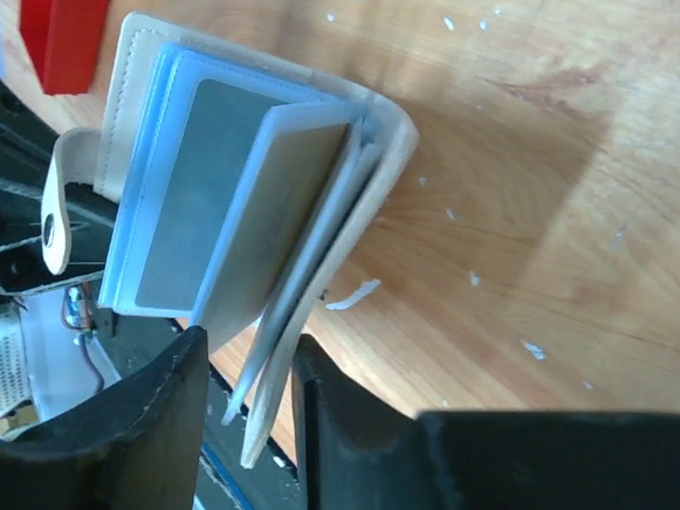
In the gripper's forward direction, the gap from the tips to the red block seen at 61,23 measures 9.4 inches.
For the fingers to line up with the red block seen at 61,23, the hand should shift 4.9 inches left.
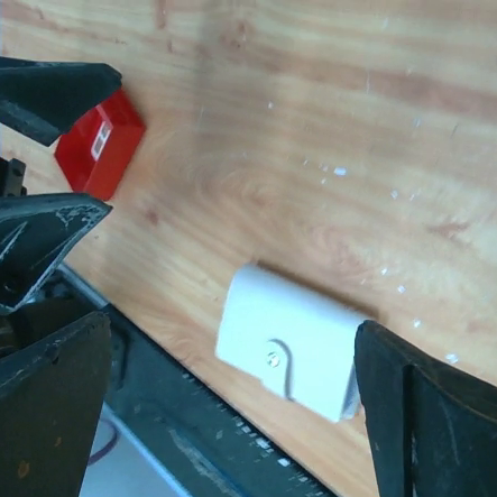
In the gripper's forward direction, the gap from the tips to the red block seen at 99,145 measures 11.2 inches.
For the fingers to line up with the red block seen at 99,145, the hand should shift 5.3 inches left.
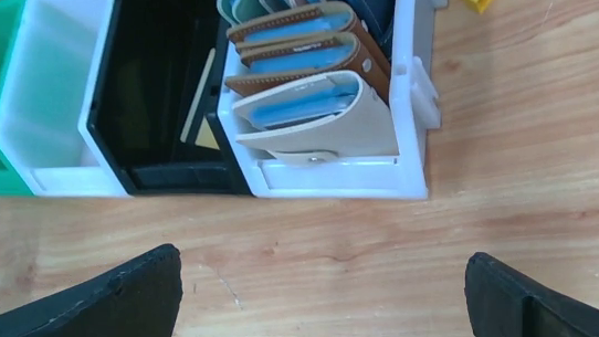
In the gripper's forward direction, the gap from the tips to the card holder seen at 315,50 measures 5.1 inches.
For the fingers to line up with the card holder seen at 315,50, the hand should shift 0.3 inches left.
